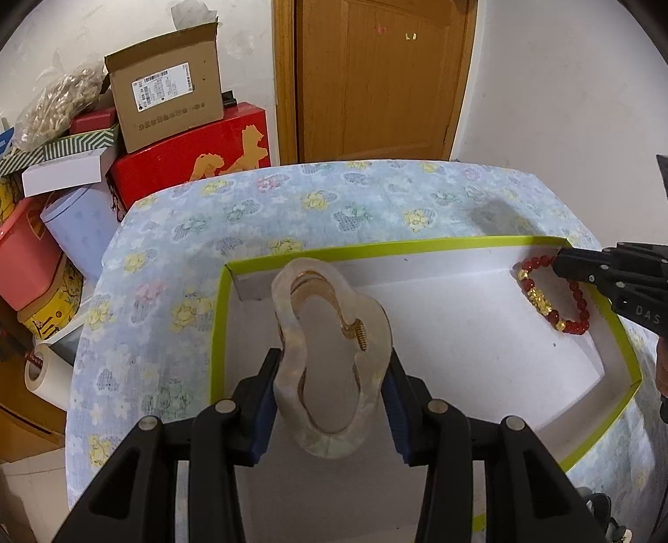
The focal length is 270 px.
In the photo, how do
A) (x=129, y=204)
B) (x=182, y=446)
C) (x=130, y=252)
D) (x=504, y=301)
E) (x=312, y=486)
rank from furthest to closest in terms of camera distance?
(x=129, y=204)
(x=130, y=252)
(x=504, y=301)
(x=312, y=486)
(x=182, y=446)

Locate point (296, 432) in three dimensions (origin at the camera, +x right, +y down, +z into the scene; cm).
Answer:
(-1.3, 5.4, 7.9)

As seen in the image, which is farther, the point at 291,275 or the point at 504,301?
the point at 504,301

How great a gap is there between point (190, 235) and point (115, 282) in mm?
79

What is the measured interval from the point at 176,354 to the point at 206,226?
0.391ft

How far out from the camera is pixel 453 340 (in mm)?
147

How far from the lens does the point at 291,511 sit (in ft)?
0.27

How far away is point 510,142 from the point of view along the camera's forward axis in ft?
3.18

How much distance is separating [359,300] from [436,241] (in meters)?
0.08

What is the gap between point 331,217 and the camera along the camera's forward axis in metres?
0.22

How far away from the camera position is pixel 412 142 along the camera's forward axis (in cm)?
106.7

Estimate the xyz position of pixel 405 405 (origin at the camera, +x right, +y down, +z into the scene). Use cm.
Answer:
(2.2, 4.1, 7.4)

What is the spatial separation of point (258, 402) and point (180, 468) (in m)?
0.08

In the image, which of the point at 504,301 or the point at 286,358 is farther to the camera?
the point at 504,301

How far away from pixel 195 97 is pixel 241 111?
5.75 inches

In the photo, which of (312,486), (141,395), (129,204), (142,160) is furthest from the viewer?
(129,204)

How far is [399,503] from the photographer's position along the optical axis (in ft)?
0.28

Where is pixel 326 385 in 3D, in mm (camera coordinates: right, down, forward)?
(-4, 58, 128)

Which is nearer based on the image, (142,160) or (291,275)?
(291,275)

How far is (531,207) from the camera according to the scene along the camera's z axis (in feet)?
0.88

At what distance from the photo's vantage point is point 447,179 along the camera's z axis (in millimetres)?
284

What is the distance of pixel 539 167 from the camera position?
2.920 feet

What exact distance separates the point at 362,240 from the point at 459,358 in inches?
4.41
